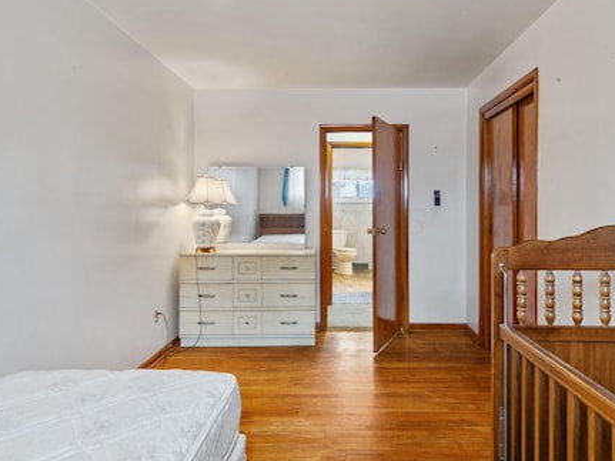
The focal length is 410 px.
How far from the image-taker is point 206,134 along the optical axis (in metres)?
3.88

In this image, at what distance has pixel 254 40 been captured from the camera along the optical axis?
2697 mm

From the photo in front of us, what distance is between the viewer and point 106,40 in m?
2.45

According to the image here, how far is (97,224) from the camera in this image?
2.40 m

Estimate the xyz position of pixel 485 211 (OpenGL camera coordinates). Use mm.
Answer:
(1459, 153, -3273)

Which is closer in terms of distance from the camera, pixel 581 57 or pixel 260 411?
pixel 581 57

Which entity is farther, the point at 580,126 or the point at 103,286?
the point at 103,286

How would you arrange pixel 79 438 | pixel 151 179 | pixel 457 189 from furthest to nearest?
pixel 457 189 > pixel 151 179 > pixel 79 438

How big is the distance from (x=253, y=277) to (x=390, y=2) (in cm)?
223

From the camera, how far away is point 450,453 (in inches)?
74.6

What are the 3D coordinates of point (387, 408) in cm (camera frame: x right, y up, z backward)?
(46, -100, -233)

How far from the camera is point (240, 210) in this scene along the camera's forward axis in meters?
3.87

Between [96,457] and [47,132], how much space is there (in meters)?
1.52

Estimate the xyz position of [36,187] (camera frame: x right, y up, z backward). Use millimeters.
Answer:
(-1210, 195, -1936)

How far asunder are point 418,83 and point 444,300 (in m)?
1.99

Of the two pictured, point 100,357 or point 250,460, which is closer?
point 250,460

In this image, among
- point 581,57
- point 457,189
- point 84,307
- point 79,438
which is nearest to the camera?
point 79,438

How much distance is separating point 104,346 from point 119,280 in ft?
1.28

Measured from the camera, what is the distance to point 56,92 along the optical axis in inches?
80.6

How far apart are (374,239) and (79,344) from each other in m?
2.11

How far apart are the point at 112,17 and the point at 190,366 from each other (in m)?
2.30

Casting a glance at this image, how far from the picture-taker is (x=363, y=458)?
188cm

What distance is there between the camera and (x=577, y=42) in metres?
1.91
